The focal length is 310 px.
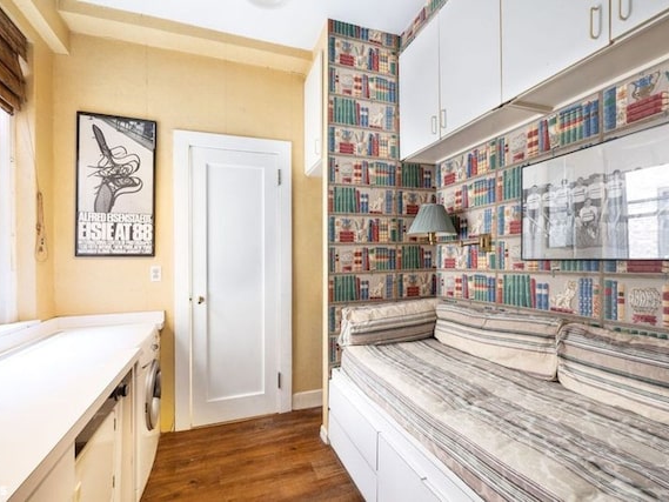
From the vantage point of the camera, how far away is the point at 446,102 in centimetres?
184

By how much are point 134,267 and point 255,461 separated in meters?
1.58

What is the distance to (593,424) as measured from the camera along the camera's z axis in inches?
40.4

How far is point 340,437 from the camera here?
192cm

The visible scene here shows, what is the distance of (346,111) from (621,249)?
5.62 feet

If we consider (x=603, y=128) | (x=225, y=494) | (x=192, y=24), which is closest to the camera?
(x=603, y=128)

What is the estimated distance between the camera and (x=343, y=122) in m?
2.18

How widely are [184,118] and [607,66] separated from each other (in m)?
2.51

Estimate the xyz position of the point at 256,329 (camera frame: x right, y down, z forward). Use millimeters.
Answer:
(-638, 644, 2548)

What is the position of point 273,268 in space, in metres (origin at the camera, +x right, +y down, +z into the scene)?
(-0.51, 0.15, 2.58)

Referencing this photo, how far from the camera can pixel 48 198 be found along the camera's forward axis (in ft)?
6.71

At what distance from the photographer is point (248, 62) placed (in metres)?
2.53

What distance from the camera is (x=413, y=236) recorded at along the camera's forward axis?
2.35 m

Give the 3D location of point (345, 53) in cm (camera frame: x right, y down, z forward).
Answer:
(7, -139, 220)

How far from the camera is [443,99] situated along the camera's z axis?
186 cm

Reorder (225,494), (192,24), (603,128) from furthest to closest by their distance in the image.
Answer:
1. (192,24)
2. (225,494)
3. (603,128)

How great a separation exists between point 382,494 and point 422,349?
2.45 feet

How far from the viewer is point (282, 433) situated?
231 cm

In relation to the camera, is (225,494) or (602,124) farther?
(225,494)

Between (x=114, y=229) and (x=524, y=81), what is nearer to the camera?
(x=524, y=81)

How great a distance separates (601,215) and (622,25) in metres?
0.69

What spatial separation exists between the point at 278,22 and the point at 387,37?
0.80 metres

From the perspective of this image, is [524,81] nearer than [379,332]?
Yes
